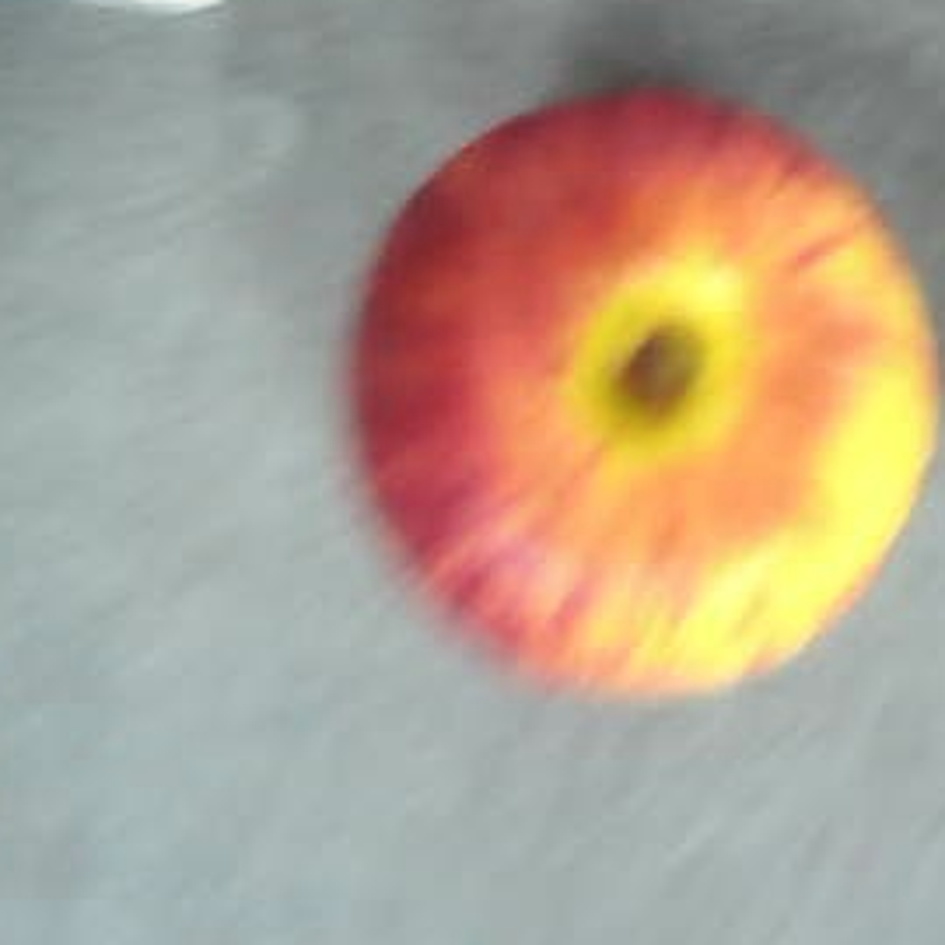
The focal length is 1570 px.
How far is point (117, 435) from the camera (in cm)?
25.2
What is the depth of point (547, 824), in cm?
24.5
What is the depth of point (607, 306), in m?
0.185
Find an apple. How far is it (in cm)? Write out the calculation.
Pixel: (645, 358)
Edges: (432, 176), (852, 597)
Apparent size = sqrt((852 - 432)^2 + (597 - 176)^2) = 595 px
Physical size ≈ 7.3 cm
Distance from the camera = focal length * physical size / apparent size = 1570 * 7.3 / 595 = 19.3 cm
